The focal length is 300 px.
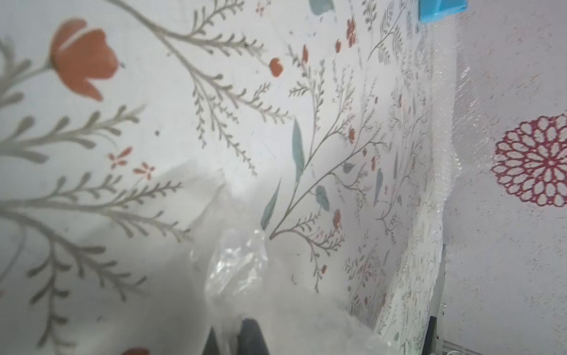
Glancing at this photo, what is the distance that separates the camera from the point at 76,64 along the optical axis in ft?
0.191

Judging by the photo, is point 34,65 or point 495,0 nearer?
point 34,65

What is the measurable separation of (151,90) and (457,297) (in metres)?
0.996

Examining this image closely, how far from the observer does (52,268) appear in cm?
5.9

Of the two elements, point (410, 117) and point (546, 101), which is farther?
point (546, 101)

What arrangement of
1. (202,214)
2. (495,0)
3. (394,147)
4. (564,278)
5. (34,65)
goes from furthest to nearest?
(564,278) → (495,0) → (394,147) → (202,214) → (34,65)

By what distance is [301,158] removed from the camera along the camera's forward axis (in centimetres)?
14.1

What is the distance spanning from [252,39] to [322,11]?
0.060 m

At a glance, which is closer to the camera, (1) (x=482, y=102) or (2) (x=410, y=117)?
(2) (x=410, y=117)

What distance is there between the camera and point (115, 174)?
2.66 inches

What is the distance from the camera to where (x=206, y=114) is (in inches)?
3.50

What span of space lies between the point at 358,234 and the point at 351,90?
97mm

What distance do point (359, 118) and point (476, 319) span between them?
891 mm

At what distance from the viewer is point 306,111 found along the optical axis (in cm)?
14.0

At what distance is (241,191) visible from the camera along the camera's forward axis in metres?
0.107

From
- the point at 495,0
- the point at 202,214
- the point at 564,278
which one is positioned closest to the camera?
the point at 202,214

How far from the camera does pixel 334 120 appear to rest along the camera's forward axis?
0.573 feet

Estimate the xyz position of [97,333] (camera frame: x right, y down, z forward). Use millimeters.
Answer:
(-44, 34, 67)

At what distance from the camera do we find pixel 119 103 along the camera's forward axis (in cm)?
6.7

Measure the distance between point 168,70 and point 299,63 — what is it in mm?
68

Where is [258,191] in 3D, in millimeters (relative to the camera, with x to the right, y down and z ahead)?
(-10, 5, 116)

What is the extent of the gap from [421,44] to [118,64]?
35.1 centimetres

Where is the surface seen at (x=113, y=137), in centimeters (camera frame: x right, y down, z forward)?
(-4.0, -0.9, 6.6)
